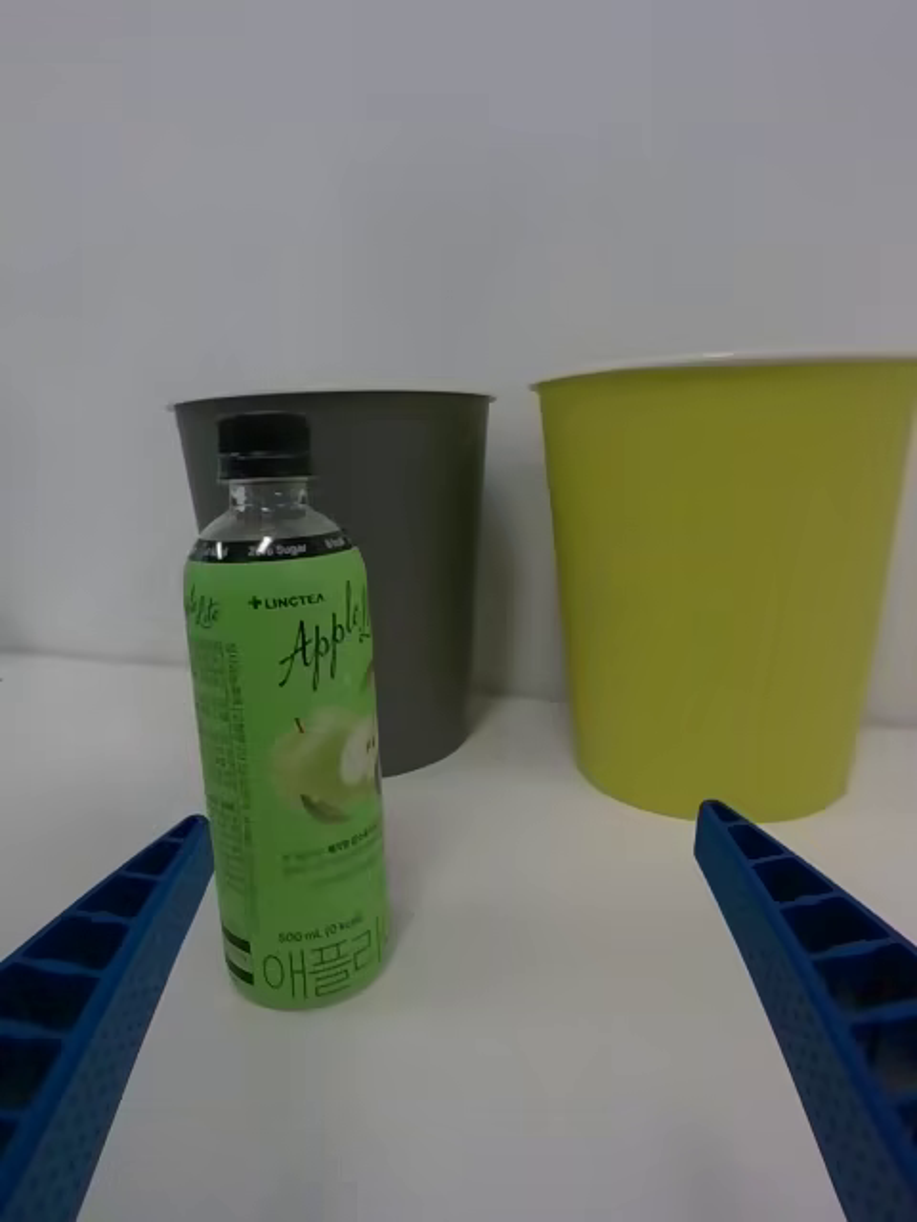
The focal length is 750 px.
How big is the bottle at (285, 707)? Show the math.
Actual size ≈ 20.5 cm
Edges: (257, 413), (315, 1006)
Size in pixels = √((315 − 257)² + (1006 − 413)²) = 596 px
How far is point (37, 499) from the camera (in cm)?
73.0
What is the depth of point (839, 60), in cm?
42.1
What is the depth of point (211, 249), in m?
0.586
